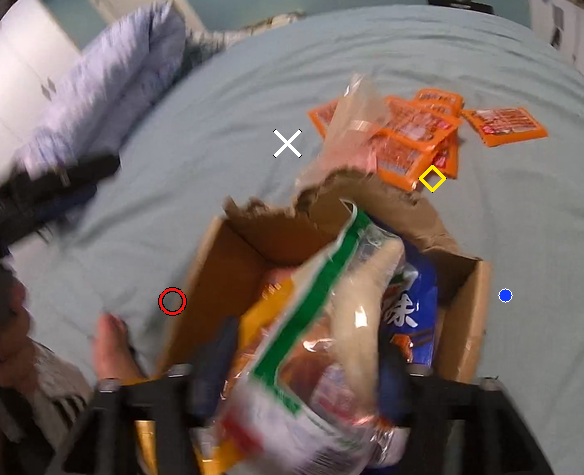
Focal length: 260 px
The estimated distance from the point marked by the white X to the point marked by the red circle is 0.248 metres.
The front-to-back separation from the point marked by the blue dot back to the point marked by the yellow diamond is 0.077 metres.
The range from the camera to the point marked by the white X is 0.331 metres.
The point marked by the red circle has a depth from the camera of 0.275 metres.
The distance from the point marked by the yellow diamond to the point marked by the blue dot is 0.130 metres.
